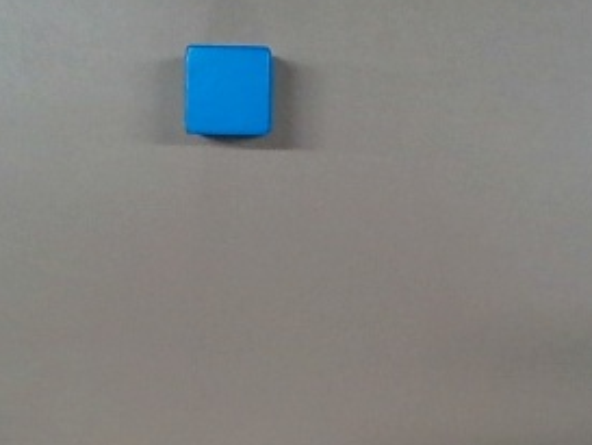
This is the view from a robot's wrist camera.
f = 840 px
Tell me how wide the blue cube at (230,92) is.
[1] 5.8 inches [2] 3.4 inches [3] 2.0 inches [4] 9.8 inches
[3]
